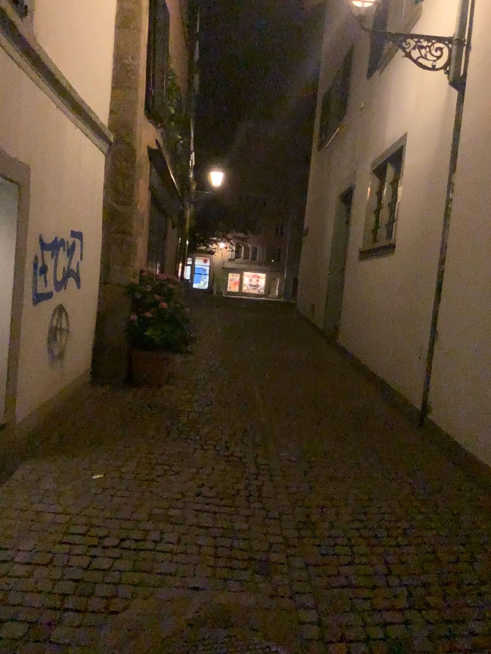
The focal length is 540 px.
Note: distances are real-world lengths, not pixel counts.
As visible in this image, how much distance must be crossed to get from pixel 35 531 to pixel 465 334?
3.56m

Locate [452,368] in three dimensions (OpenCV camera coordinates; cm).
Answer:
(183, 42, 478)

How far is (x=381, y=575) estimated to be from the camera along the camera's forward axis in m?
2.86

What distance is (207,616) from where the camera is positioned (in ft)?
8.05

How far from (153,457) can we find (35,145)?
2414mm

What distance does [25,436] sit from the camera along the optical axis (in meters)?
4.11

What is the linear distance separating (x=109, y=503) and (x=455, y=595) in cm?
199

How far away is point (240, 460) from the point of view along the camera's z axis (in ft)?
14.1

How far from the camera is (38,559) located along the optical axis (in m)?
2.70

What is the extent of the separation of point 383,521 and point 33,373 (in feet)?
8.96

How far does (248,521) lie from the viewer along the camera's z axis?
3.34 m

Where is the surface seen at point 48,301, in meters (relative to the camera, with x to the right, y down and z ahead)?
(-1.58, -0.15, 4.40)

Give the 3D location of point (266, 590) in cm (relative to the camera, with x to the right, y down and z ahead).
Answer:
(11, 133, 268)

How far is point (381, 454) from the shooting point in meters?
4.52

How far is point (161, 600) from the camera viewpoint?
2514 mm

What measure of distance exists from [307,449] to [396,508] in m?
1.11

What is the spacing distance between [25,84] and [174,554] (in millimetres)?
3017

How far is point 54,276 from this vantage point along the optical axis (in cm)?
448
